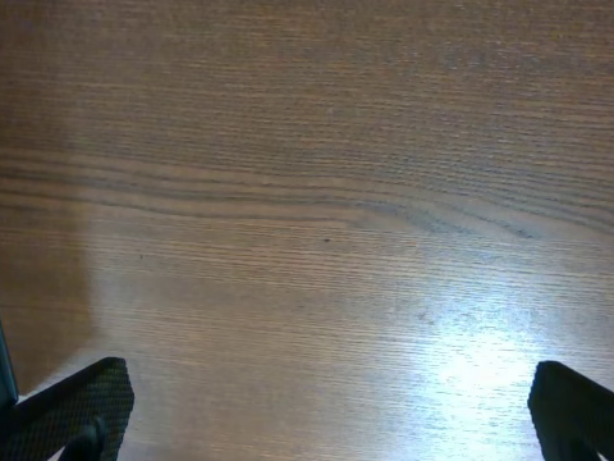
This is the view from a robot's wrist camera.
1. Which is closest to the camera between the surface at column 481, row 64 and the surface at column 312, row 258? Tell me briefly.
The surface at column 481, row 64 is nearer.
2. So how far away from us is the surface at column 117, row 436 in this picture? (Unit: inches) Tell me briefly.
Looks like 4 in.
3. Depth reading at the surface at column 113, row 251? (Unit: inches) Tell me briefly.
Looks like 10 in.
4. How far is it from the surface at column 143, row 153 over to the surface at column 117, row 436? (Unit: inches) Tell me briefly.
I'd say 7 in.
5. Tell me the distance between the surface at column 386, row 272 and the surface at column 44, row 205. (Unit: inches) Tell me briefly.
Roughly 8 in in a straight line.
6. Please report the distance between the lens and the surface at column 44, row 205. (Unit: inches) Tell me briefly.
10 in, roughly.
